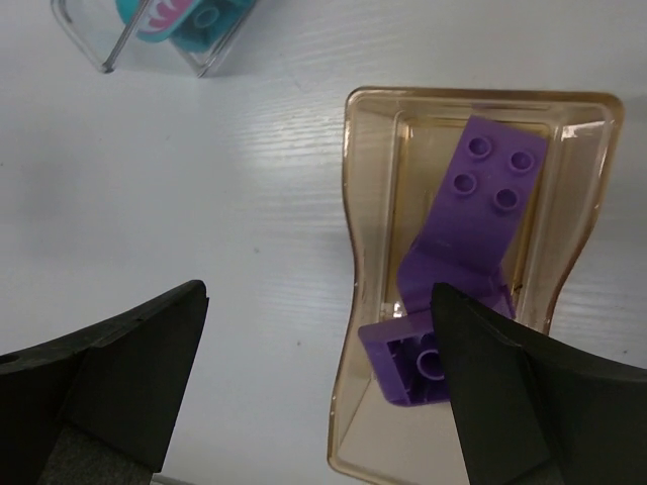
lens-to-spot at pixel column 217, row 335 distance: 10.4 in
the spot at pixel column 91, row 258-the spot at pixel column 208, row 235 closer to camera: the spot at pixel column 208, row 235
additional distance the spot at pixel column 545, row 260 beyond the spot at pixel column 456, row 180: 1.2 in
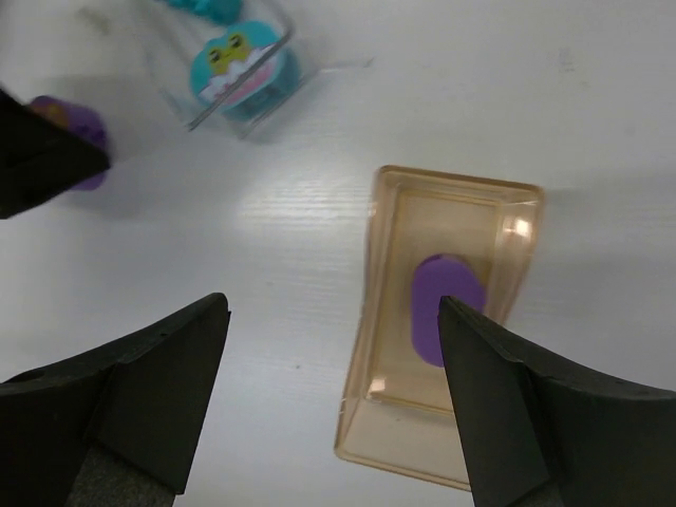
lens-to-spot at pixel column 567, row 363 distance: 3.4 in
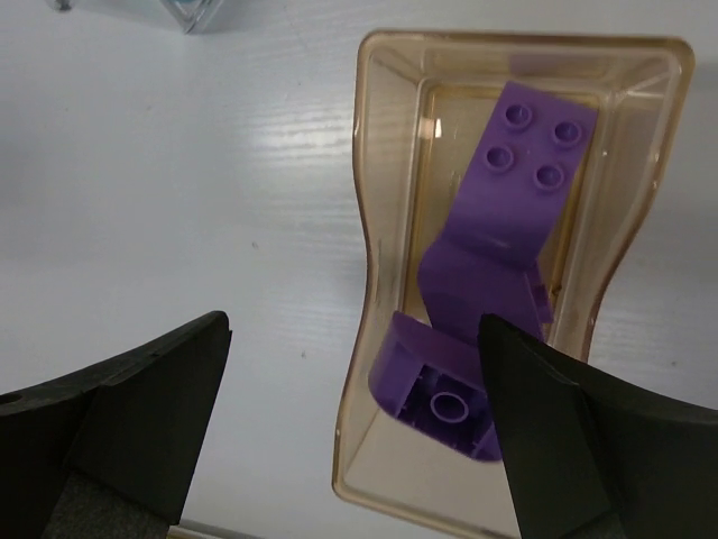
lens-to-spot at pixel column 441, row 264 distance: 6.2 in
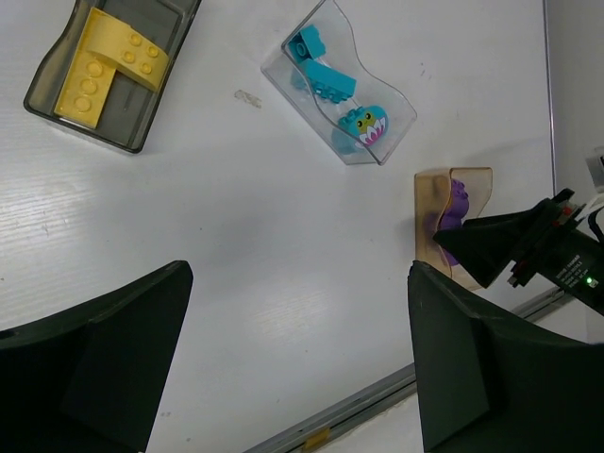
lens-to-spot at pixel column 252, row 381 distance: 16.4 in
